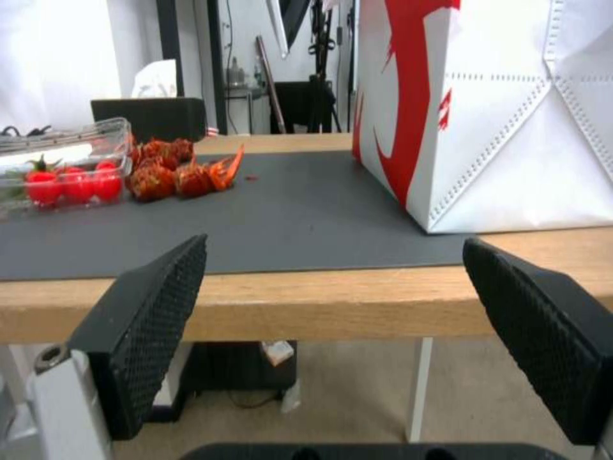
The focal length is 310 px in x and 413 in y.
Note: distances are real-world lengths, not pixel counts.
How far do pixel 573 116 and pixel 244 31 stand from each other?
279.0cm

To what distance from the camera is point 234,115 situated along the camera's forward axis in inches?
71.23

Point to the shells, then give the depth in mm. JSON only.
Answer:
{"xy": [179, 172], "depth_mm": 354}

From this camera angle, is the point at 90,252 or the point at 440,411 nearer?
the point at 90,252

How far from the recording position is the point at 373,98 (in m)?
0.37

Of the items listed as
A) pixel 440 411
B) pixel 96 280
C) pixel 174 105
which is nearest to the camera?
pixel 96 280

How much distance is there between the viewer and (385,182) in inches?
14.88

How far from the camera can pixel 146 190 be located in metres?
0.35

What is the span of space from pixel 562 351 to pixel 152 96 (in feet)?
2.78

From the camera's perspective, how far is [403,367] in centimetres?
133.2

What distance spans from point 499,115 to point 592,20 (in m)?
0.09

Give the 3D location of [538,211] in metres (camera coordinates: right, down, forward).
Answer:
(0.201, -0.012, 0.268)

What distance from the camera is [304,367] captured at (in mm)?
1323

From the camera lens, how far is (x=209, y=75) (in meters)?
1.26

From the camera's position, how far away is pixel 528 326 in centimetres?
8.7

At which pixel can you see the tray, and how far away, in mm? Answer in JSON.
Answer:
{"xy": [60, 168], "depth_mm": 356}

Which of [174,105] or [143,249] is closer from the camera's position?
[143,249]

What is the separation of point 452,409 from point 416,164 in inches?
43.15

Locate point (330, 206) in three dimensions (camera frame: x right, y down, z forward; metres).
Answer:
(0.024, -0.019, 0.335)
